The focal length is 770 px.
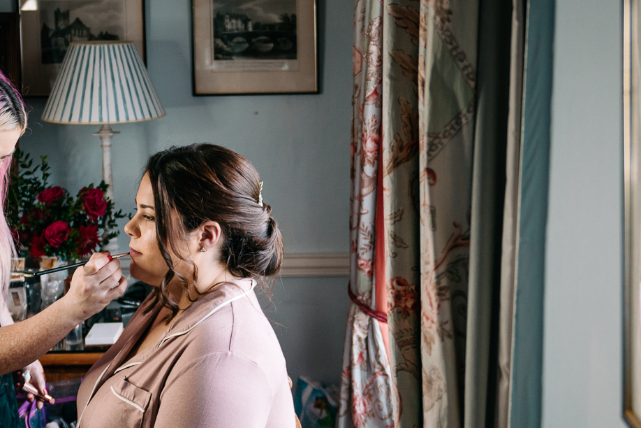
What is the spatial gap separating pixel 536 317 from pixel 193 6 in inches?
87.5

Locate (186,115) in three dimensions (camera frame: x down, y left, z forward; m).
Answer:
(-0.39, 0.51, 3.07)

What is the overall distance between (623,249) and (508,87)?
43 centimetres

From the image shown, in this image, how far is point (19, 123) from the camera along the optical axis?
5.98ft

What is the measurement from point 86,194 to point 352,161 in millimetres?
973

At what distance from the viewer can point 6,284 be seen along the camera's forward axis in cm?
196

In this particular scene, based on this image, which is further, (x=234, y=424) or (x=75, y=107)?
(x=75, y=107)

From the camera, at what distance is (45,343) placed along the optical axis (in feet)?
5.34

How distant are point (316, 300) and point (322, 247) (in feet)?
0.70

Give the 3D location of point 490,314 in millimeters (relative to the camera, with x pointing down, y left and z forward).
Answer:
(157, -269, 1213)

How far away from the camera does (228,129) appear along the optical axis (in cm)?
307

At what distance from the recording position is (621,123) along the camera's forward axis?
2.69ft

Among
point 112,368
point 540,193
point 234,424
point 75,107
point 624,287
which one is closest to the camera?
point 624,287

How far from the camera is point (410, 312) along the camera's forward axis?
56.3 inches

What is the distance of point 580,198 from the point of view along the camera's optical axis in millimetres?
967

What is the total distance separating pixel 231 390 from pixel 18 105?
0.93 metres

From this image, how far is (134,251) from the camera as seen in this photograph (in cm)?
158

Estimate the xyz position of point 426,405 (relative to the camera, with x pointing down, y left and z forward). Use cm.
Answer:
(31, -18, 131)

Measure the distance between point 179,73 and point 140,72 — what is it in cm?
33

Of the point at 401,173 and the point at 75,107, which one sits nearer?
the point at 401,173

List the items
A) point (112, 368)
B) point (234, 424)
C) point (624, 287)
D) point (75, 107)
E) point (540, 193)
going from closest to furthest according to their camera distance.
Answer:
point (624, 287) < point (540, 193) < point (234, 424) < point (112, 368) < point (75, 107)

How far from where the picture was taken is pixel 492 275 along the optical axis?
1.21 metres

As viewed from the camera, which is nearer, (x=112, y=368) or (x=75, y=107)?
(x=112, y=368)
